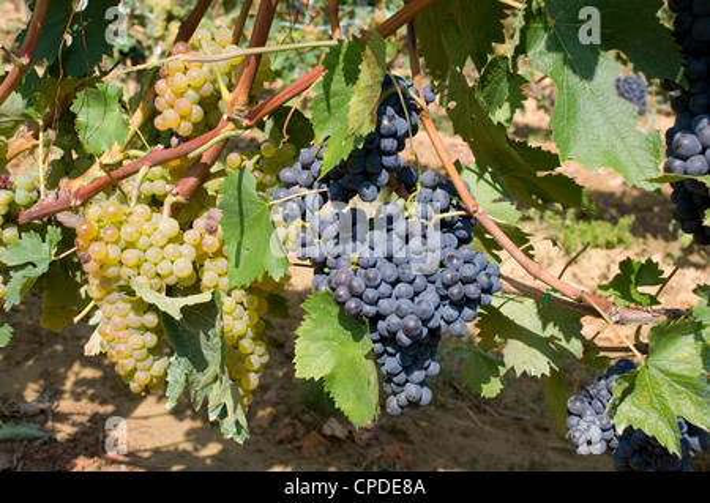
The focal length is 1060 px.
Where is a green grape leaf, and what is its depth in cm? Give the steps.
Pixel: (510, 152)
Endpoints: (445, 90), (597, 213)
Span in pixels = √((597 − 445)² + (213 − 90)²) = 196 px
Physical span ≈ 15.7 cm
Distance = focal length × physical span ÷ span in pixels = 1060 × 15.7 ÷ 196 = 84.9 cm
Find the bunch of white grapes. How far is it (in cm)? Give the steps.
Pixel: (199, 84)
Endpoints: (156, 128), (237, 46)
Span in pixels = √((237 − 156)² + (128 − 46)²) = 115 px
Physical span ≈ 9.1 cm
Distance = focal length × physical span ÷ span in pixels = 1060 × 9.1 ÷ 115 = 83.9 cm
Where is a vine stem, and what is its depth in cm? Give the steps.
Pixel: (477, 208)
Endpoints: (407, 22), (635, 350)
Span in pixels = √((635 − 407)² + (350 − 22)²) = 399 px
Physical span ≈ 28.7 cm
Distance = focal length × physical span ÷ span in pixels = 1060 × 28.7 ÷ 399 = 76.2 cm
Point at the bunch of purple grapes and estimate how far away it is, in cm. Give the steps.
Pixel: (406, 283)
Endpoints: (415, 406), (422, 175)
Span in pixels = √((422 − 415)² + (406 − 175)²) = 231 px
Physical span ≈ 16.4 cm
Distance = focal length × physical span ÷ span in pixels = 1060 × 16.4 ÷ 231 = 75.3 cm
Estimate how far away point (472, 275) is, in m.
0.75
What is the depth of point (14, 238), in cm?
86.6
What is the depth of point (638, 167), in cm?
73.3
